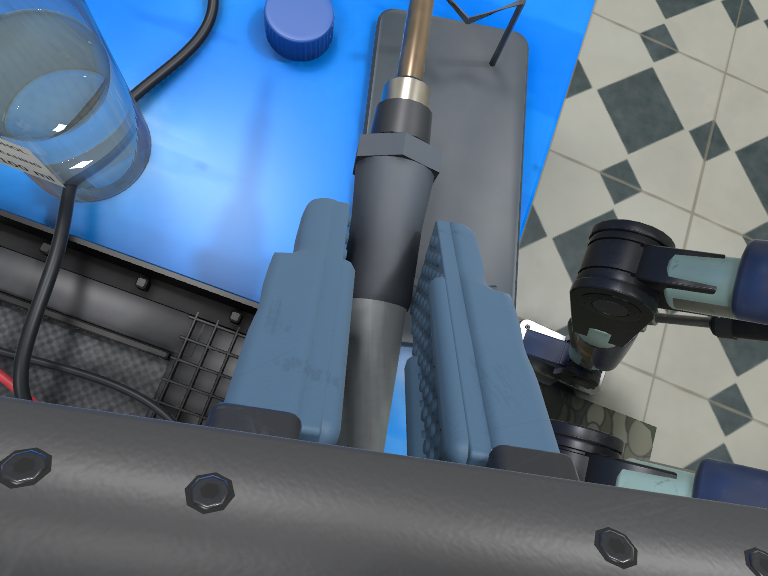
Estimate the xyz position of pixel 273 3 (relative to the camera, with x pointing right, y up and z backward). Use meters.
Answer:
(-0.046, 0.118, -0.246)

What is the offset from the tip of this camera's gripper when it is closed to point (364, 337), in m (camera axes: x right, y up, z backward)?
(-0.004, -0.020, 0.010)

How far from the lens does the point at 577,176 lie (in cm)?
106.2

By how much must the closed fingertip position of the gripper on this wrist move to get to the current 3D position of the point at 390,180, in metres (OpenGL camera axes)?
(0.002, 0.019, 0.004)

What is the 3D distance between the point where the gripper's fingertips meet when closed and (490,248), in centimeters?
10.0

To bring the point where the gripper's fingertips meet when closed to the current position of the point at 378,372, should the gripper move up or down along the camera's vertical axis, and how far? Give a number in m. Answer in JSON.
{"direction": "down", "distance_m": 0.028}

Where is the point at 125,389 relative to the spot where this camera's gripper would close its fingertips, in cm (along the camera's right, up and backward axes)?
(-9.0, -4.3, -5.4)

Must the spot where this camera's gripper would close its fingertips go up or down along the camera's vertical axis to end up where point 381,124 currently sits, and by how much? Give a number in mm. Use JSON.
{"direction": "up", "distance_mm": 36}

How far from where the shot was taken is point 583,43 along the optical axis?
112.9 centimetres

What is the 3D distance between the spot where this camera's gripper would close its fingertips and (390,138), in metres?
0.031

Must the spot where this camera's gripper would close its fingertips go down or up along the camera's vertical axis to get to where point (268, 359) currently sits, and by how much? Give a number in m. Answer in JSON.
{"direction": "down", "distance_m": 0.019}

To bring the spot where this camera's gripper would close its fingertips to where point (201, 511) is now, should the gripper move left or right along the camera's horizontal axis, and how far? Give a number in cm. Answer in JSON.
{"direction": "left", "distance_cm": 1.7}

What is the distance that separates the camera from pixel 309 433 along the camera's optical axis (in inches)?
3.24

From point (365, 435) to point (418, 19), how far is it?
0.115 m

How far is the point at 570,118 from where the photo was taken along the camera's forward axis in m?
1.087

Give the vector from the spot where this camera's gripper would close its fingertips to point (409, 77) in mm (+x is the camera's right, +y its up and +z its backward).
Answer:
(7, 49, -6)

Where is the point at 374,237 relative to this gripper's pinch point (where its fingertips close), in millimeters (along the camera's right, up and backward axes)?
(-2, 5, 6)

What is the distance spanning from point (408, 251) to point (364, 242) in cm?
1.1

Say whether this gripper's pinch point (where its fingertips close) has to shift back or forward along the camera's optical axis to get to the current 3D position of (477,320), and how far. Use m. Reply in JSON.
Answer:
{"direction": "back", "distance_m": 0.042}

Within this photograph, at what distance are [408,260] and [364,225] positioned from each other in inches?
0.56
